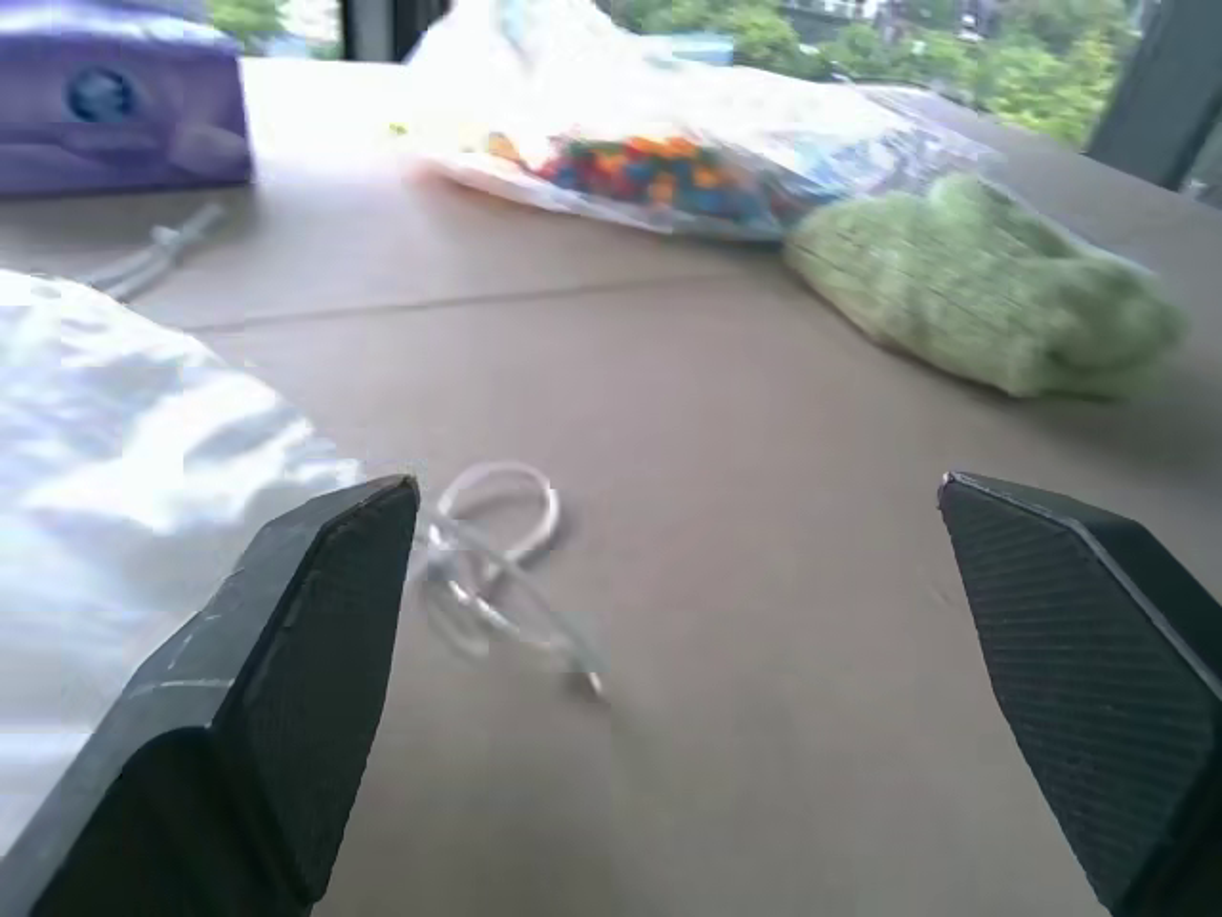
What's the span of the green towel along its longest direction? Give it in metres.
0.148 meters
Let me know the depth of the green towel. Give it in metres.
0.294 meters
